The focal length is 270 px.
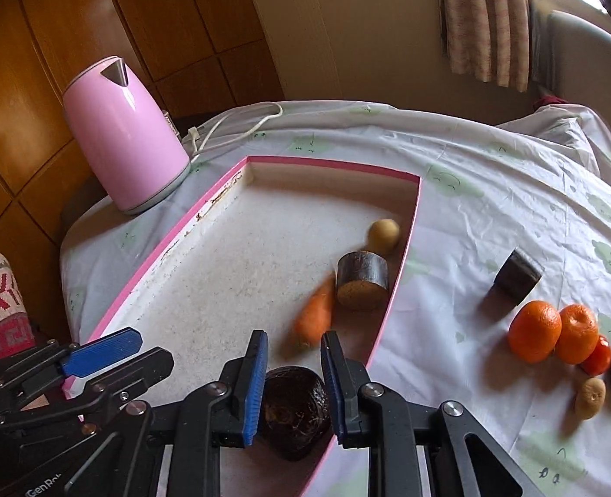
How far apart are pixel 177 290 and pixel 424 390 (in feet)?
0.657

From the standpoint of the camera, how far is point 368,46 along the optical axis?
3.224 feet

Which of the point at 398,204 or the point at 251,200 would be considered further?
the point at 251,200

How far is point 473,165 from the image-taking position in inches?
9.90

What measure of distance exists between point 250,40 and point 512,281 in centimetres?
168.2

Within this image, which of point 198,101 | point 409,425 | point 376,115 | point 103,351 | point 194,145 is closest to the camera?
point 409,425

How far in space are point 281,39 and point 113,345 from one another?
1.703m

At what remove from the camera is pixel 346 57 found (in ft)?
3.609

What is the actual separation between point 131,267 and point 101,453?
0.260 m

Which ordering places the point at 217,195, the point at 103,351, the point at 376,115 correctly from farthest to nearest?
the point at 376,115 > the point at 217,195 > the point at 103,351

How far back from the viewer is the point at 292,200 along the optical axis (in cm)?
25.7

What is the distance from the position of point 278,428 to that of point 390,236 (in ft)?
0.456

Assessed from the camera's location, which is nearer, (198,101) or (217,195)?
(217,195)

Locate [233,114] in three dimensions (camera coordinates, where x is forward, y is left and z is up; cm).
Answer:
(51.5, 15.2, 29.4)

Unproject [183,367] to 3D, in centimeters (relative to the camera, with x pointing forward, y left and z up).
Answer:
(15.8, 8.5, -8.2)

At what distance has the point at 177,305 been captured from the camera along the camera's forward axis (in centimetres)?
19.6

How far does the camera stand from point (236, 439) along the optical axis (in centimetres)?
5.9

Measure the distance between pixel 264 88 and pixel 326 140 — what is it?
140.7 centimetres

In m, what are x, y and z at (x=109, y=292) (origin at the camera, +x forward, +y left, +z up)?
(0.235, 0.216, -0.045)

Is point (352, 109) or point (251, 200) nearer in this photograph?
point (251, 200)

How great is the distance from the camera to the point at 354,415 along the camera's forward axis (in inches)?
2.67

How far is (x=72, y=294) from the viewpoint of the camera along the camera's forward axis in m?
0.260

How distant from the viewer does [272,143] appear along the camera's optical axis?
36.4 centimetres
